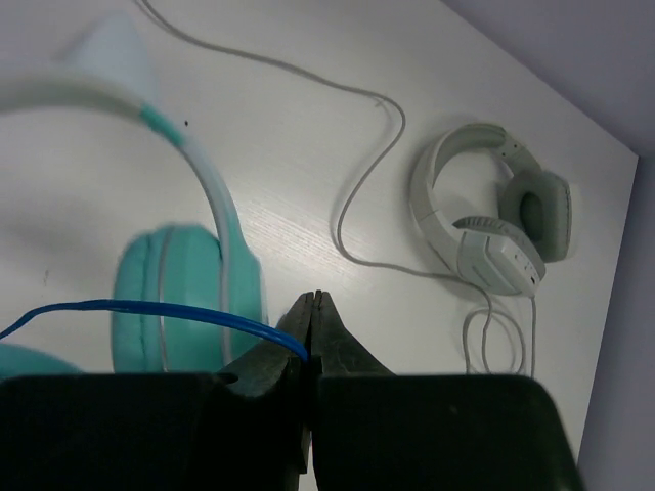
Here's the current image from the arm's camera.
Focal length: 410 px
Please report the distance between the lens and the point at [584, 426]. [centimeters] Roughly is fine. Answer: About 56 cm
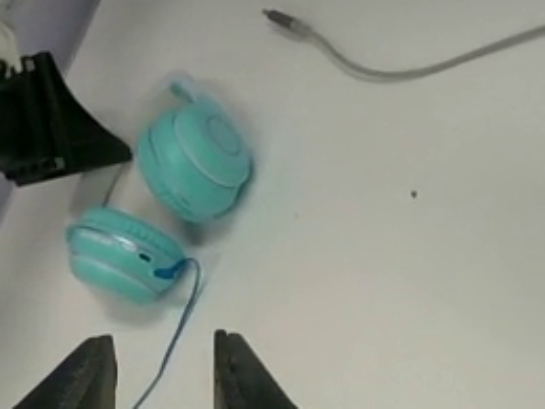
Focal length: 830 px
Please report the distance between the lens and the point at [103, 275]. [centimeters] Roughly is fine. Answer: About 59 cm
